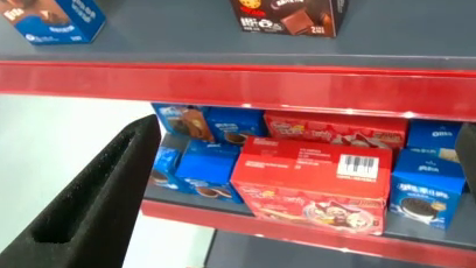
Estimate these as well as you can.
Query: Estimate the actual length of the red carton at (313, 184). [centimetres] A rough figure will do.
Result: 24
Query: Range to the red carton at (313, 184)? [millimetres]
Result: 567
